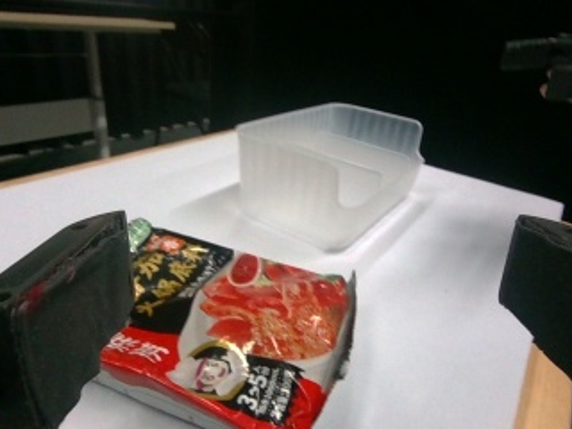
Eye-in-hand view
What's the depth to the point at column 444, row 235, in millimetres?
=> 433 millimetres
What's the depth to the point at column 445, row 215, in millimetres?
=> 477 millimetres
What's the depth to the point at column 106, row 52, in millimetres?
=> 2189 millimetres
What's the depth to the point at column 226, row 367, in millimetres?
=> 201 millimetres
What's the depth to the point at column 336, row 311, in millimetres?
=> 248 millimetres
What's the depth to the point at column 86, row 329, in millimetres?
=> 71 millimetres
